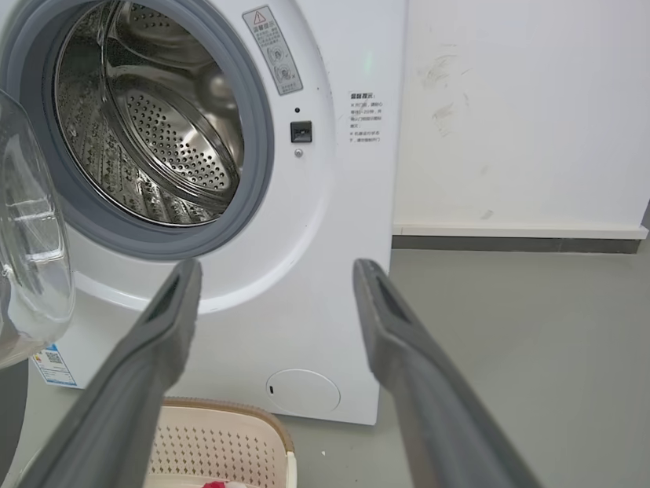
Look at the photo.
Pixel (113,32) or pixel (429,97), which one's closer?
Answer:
In the comparison between pixel (429,97) and pixel (113,32), the closer to the camera is pixel (113,32).
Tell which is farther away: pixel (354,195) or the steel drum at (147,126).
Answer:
Comparing pixel (354,195) with the steel drum at (147,126), the object at greater depth is the steel drum at (147,126).
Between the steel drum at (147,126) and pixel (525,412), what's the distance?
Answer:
The steel drum at (147,126) and pixel (525,412) are 88.8 centimeters apart.
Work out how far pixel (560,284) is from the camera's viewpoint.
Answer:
Pixel (560,284) lies at roughly 97.9 centimeters from the camera.
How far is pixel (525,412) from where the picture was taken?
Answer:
Pixel (525,412) lies at roughly 68.0 centimeters from the camera.
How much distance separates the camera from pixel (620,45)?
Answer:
Pixel (620,45) appears at a camera distance of 86.0 centimeters.
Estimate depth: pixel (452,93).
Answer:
The z-distance from the camera to pixel (452,93) is 92.1 centimeters.
